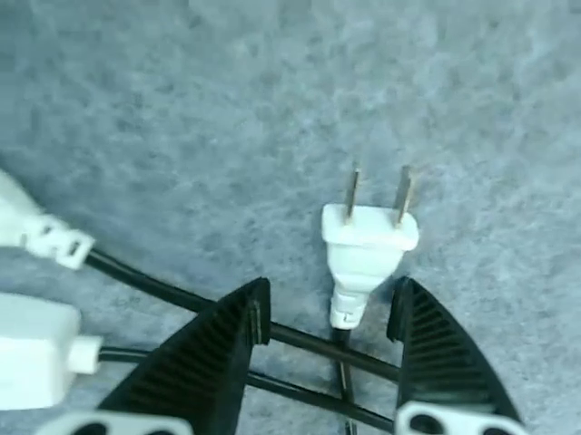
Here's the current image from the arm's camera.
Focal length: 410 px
(1) how much behind the white two-prong plug at [368, 241] is pixel [545, 419]
Answer in millimeters. Just the number.
Solution: 54
(2) What's the length of the vector from pixel [23, 298] to pixel [545, 419]? Answer in millimeters. Just the number.
Solution: 191
(3) From the camera, how far is pixel [179, 33]? Answer in millimeters. Just the number.
Solution: 92
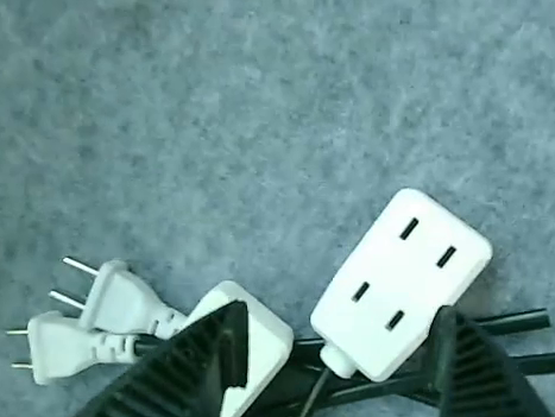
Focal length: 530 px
(4) What's the length of the vector from pixel [171, 1] to the white outlet block at [401, 283]? Answer in millimeters. Just the number.
Solution: 122
(5) From the camera, how far is the loose two-prong plugs at [119, 294]? Answer in millimeters. Just the number.
Solution: 191
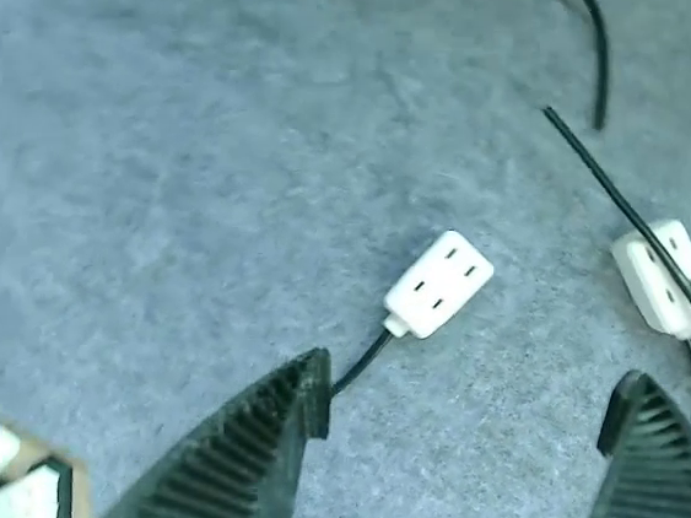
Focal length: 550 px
(6) What's the length of the vector from pixel [172, 266] to the white plastic outlet block at [441, 285]? Answer in millimeters. Just the number.
Solution: 132
(7) From the camera, how far is pixel [478, 23]? Answer in millimeters. Just the number.
Solution: 271
